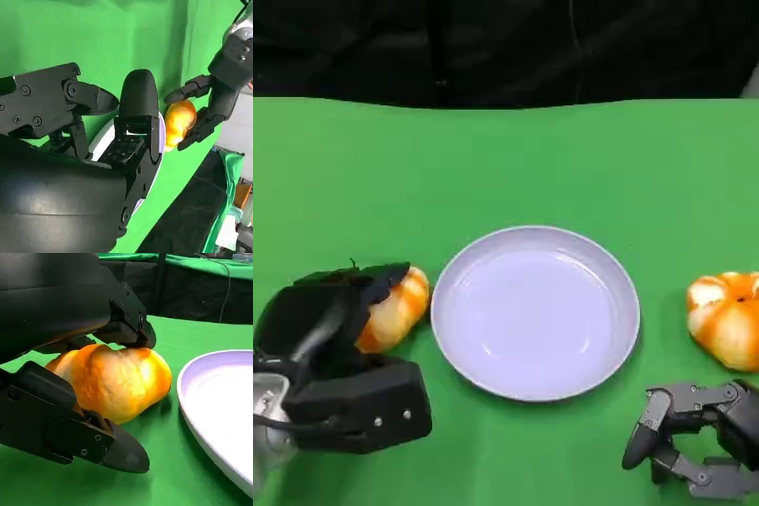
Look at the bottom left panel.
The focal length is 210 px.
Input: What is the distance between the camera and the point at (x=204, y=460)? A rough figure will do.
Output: ~13 cm
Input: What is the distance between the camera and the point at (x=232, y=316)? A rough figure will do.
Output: ~75 cm
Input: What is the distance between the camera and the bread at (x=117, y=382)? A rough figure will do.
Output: ~12 cm
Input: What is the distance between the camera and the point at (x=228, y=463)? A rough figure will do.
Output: ~11 cm
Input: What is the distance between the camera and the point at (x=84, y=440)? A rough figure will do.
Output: ~9 cm
